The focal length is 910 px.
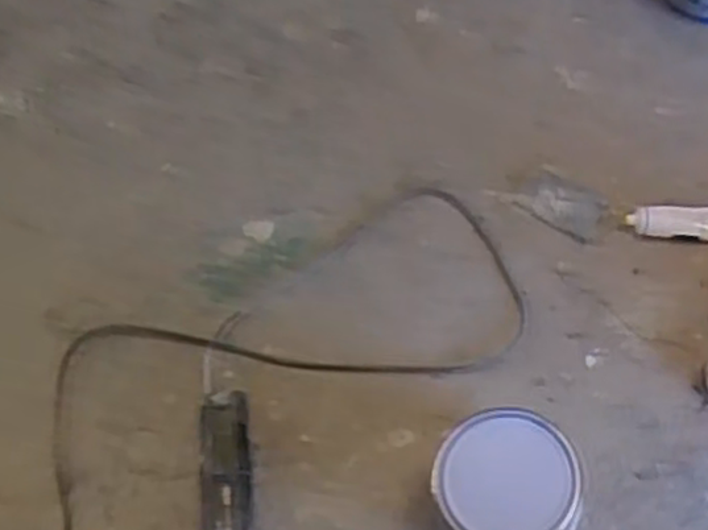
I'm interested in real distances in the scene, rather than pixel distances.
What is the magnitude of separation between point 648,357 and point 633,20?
0.507 meters

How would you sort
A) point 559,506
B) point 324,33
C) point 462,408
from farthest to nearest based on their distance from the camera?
point 324,33, point 462,408, point 559,506

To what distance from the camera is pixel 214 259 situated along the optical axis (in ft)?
4.151

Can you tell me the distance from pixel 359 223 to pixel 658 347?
42.6cm

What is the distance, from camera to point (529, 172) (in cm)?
125.2

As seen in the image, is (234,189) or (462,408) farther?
(234,189)

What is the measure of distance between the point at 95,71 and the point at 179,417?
521 millimetres

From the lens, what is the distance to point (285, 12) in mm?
1403

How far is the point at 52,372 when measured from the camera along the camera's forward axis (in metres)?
1.242

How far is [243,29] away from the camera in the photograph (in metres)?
1.416

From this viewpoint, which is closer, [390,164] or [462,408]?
[462,408]

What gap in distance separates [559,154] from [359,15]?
14.87 inches

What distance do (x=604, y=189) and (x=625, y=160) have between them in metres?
0.051

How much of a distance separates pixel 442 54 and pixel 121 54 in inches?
17.52

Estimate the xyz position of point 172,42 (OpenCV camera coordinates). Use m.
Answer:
(-0.245, -0.309, 1.427)

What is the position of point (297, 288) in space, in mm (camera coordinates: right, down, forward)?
(-68, 32, 1228)

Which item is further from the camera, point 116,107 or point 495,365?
point 116,107

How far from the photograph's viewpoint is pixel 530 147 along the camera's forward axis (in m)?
1.269

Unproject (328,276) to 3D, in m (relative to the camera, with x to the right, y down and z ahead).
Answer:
(-0.028, 0.017, 1.229)

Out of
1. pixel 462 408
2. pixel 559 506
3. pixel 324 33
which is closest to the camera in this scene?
pixel 559 506

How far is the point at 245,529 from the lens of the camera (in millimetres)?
1060

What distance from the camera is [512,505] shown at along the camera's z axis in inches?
36.00

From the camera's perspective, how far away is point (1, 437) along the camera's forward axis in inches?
47.56
